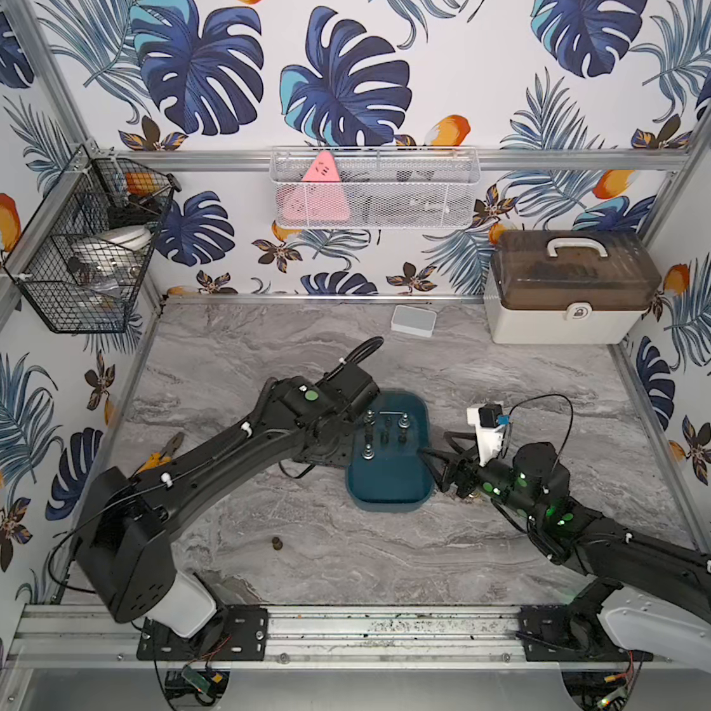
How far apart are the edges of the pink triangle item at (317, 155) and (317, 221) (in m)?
0.123
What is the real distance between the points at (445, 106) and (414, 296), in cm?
50.2
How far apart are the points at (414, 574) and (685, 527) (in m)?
0.528
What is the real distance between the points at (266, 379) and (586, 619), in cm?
74.2
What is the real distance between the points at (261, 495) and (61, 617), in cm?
37.1
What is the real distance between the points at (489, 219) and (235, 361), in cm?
67.7
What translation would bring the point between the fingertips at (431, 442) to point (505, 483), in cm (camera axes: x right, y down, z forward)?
9.4, 4.2, -10.7
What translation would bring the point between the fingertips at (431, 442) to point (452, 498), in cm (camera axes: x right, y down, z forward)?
5.5, 12.6, 9.5
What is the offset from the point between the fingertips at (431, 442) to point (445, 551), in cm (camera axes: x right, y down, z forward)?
3.0, 20.2, 3.3
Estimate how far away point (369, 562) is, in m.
0.838
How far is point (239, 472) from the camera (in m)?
0.497
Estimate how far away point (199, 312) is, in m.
1.218
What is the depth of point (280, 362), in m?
1.117
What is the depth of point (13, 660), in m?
0.742
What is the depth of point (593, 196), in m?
1.041
